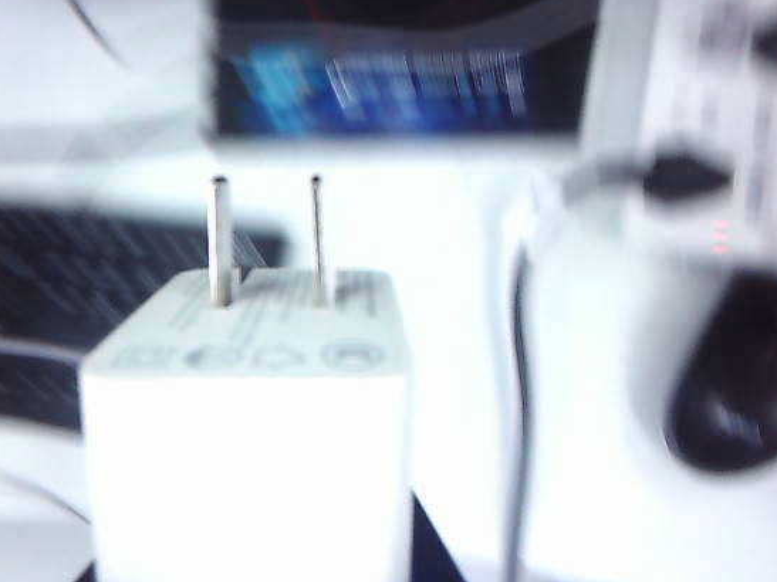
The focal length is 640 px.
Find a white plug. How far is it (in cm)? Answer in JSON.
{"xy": [245, 406], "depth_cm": 7.0}
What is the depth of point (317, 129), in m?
0.413
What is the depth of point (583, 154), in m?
0.375
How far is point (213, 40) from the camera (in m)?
0.445
